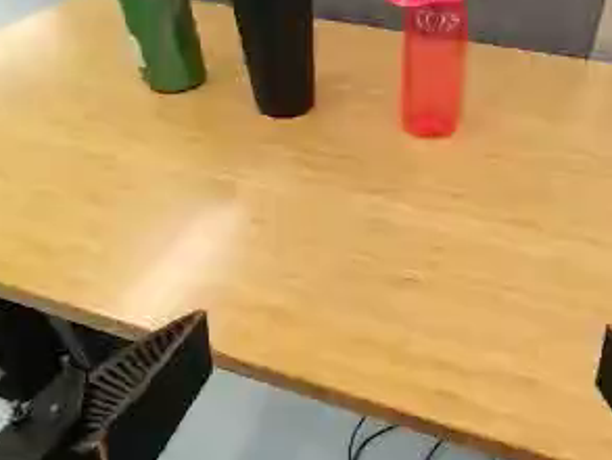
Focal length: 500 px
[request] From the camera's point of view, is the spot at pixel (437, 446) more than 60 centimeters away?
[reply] Yes
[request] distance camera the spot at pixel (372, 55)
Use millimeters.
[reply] 715 millimeters
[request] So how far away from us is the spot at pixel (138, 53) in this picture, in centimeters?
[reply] 63.7 centimeters
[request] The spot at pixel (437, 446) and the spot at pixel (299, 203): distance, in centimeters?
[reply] 70.6 centimeters
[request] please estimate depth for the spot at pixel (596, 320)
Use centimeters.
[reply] 34.0 centimeters
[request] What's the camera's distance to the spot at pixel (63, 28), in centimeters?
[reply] 84.4 centimeters
